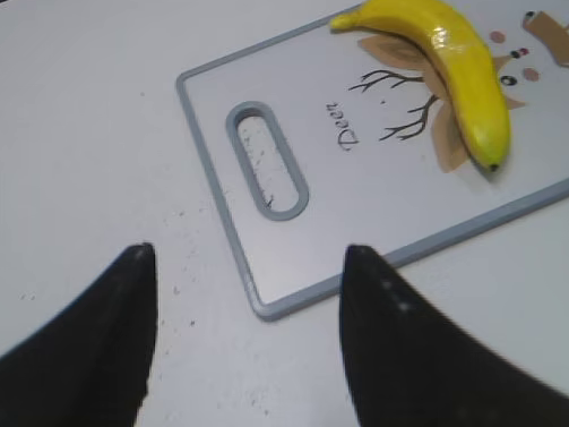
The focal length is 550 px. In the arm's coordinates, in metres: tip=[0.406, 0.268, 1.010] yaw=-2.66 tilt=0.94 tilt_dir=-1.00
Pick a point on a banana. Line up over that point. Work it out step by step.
Banana: at (410, 14)
Where the gripper would land: (293, 424)
Offset right in the image ≈ 0.100 m
Offset up in the image ≈ 0.269 m
Image right, in the arm's axes = (cos(yaw), sin(yaw)) = (cos(-2.66), sin(-2.66)) = (-0.886, -0.463)
Image up, in the arm's axes = (-sin(yaw), cos(yaw)) = (0.463, -0.886)
Move = offset right × image right + offset up × image up = 0.100 × (-0.886, -0.463) + 0.269 × (0.463, -0.886) = (0.036, -0.285) m
Goal = tip + move = (0.406, 0.268) + (0.036, -0.285) = (0.442, -0.017) m
Length of the move = √(0.036² + (-0.285)²) = 0.287 m
Lined up to begin with (within 0.02 m)? 0.287 ≥ 0.02, so no
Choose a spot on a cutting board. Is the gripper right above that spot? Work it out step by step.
Cutting board: at (329, 144)
Where the gripper would land: (293, 424)
Offset right in the image ≈ 0.035 m
Offset up in the image ≈ 0.181 m
Image right, in the arm's axes = (cos(yaw), sin(yaw)) = (cos(-2.66), sin(-2.66)) = (-0.886, -0.463)
Image up, in the arm's axes = (-sin(yaw), cos(yaw)) = (0.463, -0.886)
Move = offset right × image right + offset up × image up = 0.035 × (-0.886, -0.463) + 0.181 × (0.463, -0.886) = (0.053, -0.177) m
Goal = tip + move = (0.406, 0.268) + (0.053, -0.177) = (0.459, 0.091) m
Length of the move = √(0.053² + (-0.177)²) = 0.185 m
Lined up (within 0.02 m)? 0.185 ≥ 0.02, so no
